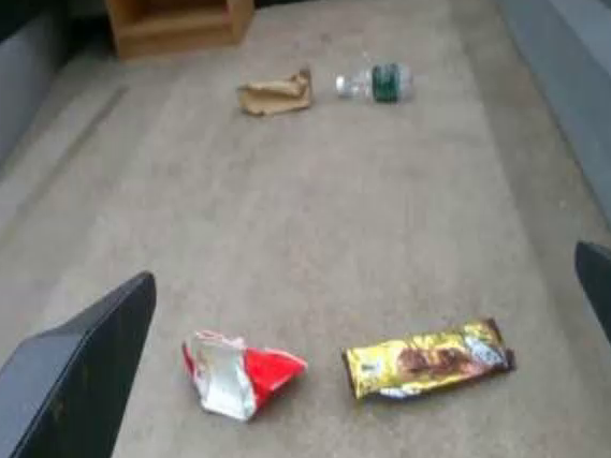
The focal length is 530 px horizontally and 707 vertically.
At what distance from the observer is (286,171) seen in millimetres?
1062

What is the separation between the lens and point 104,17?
2047mm

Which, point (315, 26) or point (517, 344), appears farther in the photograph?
point (315, 26)

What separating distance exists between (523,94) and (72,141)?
1.066 metres

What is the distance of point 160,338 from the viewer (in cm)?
77.0

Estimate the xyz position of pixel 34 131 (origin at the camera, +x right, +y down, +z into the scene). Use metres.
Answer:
(-0.703, -0.192, 1.401)

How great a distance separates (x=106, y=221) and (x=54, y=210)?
14.6 centimetres

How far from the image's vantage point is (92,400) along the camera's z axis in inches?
3.70

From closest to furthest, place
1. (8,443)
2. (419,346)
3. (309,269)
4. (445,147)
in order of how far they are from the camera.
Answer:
(8,443) → (419,346) → (309,269) → (445,147)

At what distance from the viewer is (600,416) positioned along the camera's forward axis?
0.571m

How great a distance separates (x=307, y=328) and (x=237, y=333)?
3.90 inches

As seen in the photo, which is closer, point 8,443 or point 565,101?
point 8,443

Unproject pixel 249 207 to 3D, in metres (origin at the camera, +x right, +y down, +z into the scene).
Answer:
(-0.102, -0.030, 0.985)

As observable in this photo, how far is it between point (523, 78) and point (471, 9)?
0.459 meters

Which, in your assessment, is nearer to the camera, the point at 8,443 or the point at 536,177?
the point at 8,443

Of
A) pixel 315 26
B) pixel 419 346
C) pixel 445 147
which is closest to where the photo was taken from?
pixel 419 346

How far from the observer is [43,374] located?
8.6 centimetres

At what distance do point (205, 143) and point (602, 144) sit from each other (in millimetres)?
798

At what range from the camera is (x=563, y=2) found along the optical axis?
0.856 meters

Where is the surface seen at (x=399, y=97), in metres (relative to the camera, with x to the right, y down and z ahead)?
(0.220, -0.230, 1.217)

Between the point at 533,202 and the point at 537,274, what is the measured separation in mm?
152

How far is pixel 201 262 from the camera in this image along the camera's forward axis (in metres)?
0.888

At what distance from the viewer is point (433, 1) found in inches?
66.45
